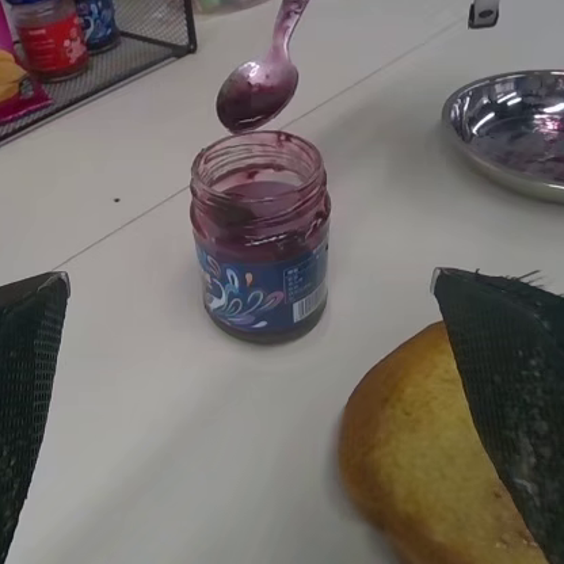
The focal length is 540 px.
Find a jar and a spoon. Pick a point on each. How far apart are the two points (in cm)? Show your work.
Jar: at (258, 183), depth ≈ 22.0 cm
Spoon: at (258, 90), depth ≈ 20.3 cm
Difference across the image ≈ 3.4 cm
Depth difference = 22.0 - 20.3 = 1.7 cm
Distance = √(difference across the image² + depth difference²) = √(3.4² + 1.7²) = 3.8 cm
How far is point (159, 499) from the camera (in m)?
0.19
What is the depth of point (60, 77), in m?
0.48
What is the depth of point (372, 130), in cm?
36.4
